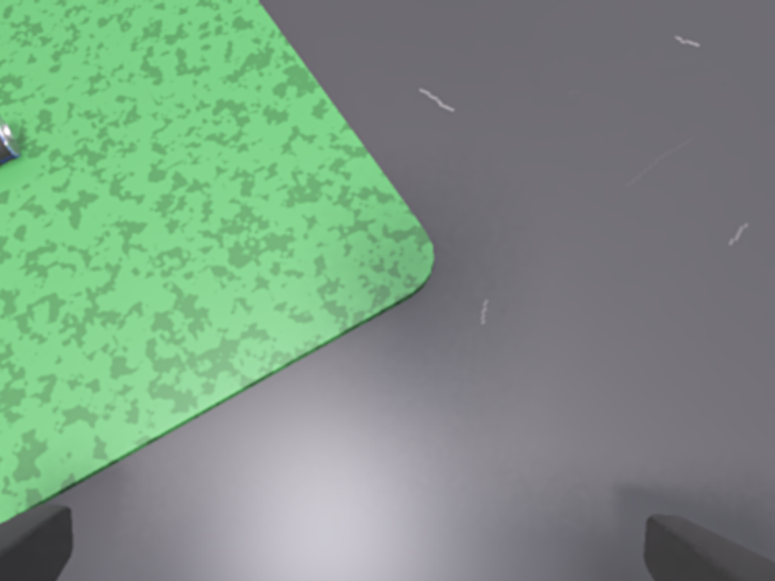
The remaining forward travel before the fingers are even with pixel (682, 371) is 3.6 cm.
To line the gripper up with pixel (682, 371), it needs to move 7.5 cm to the right.
